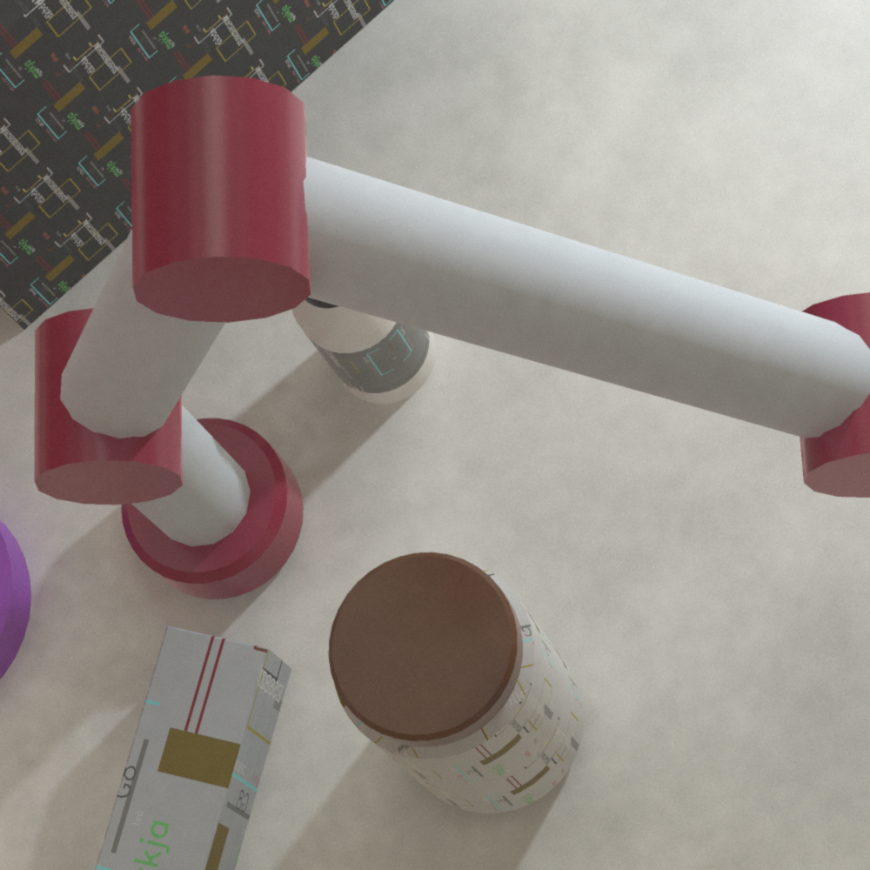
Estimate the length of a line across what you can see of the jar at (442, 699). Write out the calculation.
Real span ≈ 7.6 cm
Edges: (392, 759), (523, 605)
Span in pixels = √((523 - 392)² + (759 - 605)²) = 202 px
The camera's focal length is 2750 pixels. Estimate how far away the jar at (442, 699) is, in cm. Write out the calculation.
Distance = focal length × real span / span in pixels = 2750 × 7.6 / 202 = 103.5 cm
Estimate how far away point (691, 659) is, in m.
1.145
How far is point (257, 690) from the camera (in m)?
1.143
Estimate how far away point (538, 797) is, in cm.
113.2
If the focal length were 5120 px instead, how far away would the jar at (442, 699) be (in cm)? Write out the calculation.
Distance = focal length × real span / span in pixels = 5120 × 7.6 / 202 = 192.6 cm
